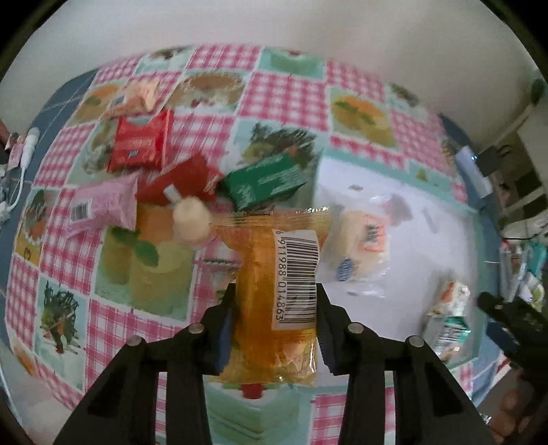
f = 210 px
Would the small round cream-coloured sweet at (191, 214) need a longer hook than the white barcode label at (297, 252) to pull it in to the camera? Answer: Yes
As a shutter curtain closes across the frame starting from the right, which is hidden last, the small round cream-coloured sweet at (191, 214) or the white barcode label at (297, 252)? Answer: The small round cream-coloured sweet
